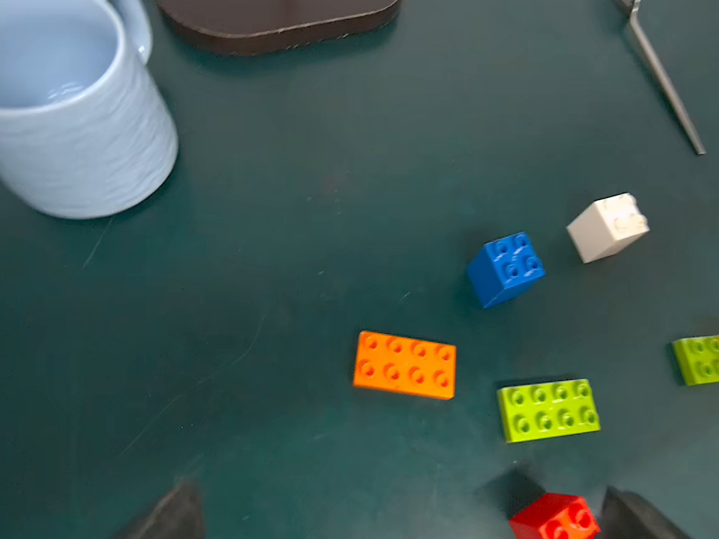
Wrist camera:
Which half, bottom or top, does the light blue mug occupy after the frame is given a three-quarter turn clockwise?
Bottom
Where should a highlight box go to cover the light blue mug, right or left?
Left
